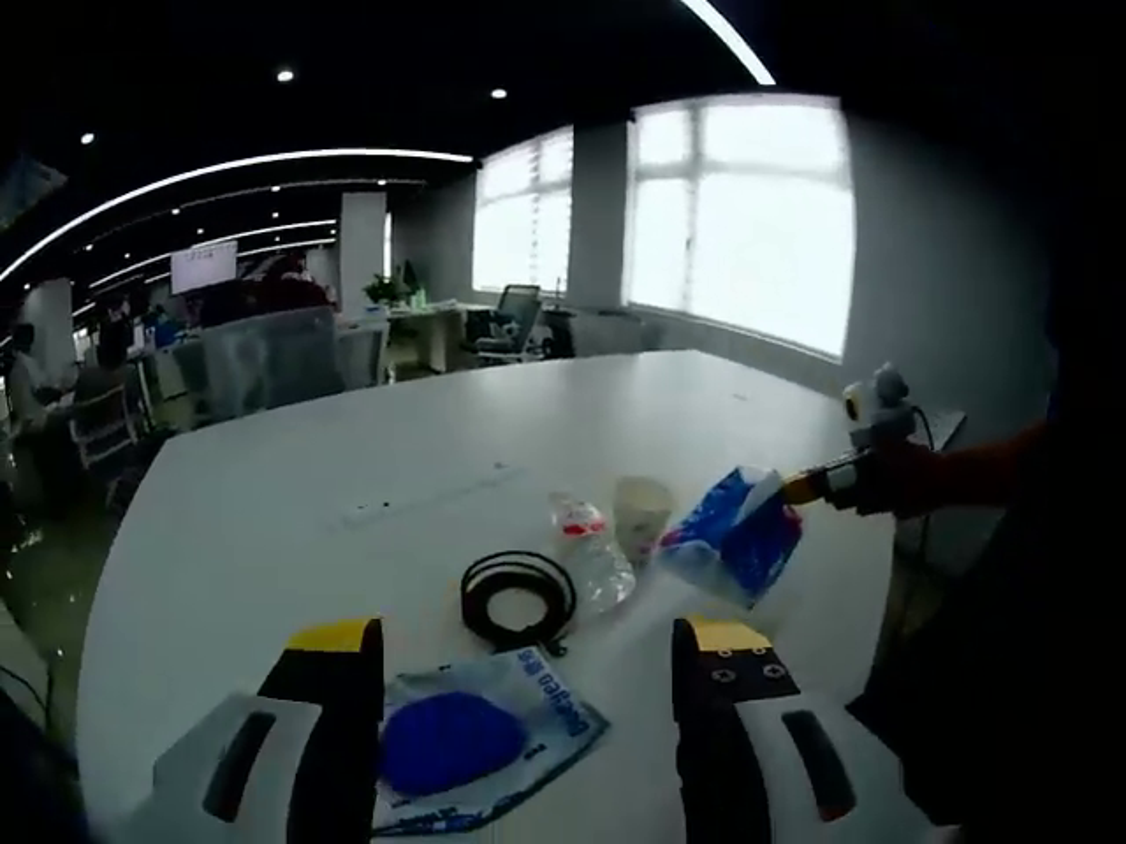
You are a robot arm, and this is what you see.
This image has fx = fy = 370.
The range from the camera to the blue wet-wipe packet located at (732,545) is 25.9 cm.
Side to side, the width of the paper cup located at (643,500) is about 6.1 cm.
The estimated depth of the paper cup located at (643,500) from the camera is 43.2 cm.
